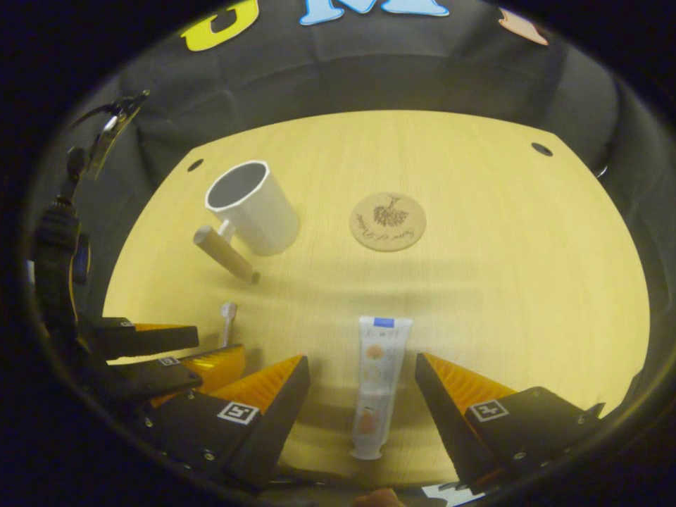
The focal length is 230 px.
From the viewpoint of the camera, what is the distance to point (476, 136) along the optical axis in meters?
0.336

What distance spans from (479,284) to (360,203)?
0.172 m

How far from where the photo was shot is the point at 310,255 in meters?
0.249

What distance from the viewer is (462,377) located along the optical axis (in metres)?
0.096

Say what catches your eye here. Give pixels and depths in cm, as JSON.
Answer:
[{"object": "cup", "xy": [253, 206], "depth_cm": 19.0}, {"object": "round wooden coaster", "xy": [388, 221], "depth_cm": 24.8}, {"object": "yellow wooden desktop", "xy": [512, 281], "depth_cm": 18.3}, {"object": "white toothpaste tube", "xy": [374, 384], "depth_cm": 15.2}]

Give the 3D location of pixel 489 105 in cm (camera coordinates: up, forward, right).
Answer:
(42.9, 35.1, 35.6)

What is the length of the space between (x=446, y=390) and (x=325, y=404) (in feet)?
0.419

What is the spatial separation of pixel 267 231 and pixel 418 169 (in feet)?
0.769

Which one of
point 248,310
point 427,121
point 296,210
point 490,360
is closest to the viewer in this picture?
point 490,360

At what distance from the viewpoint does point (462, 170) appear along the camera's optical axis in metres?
0.284

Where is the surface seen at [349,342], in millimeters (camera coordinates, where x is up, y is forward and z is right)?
(-91, 191, 9)

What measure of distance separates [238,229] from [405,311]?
0.595 ft

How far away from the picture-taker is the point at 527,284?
176 mm

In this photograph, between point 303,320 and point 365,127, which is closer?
point 303,320

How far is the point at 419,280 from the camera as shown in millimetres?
208

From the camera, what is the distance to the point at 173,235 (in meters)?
0.337

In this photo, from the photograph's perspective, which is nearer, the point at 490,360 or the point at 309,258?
the point at 490,360

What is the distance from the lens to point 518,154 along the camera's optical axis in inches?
11.35
